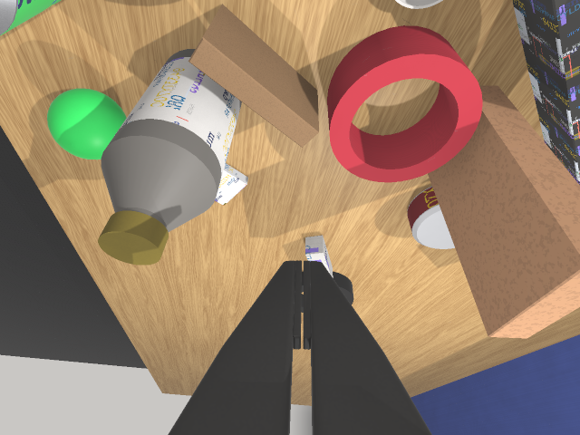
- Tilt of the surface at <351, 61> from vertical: 0°
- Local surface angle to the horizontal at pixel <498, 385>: 90°
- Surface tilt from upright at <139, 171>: 33°
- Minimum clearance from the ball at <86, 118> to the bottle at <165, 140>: 3.1 cm
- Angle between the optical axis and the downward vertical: 50°
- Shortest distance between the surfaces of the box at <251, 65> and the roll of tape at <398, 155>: 0.9 cm
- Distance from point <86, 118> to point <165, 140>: 11.6 cm
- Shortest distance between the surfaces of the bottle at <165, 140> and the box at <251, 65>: 1.4 cm
